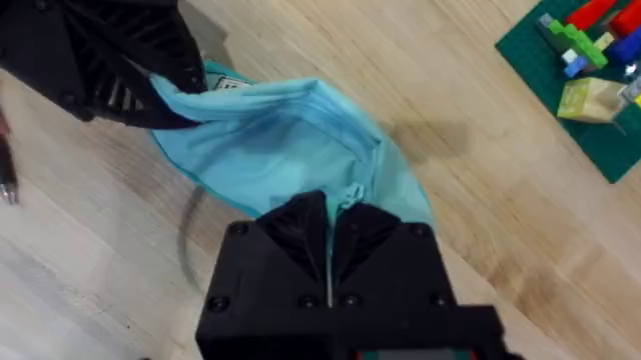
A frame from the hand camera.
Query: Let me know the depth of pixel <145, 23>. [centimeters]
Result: 19.1
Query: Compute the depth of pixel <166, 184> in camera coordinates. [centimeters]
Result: 29.1
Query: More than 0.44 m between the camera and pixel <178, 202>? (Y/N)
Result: N
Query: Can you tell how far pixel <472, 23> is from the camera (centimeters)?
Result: 29.8
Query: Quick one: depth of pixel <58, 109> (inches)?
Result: 11.0
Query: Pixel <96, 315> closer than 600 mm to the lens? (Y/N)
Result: Y
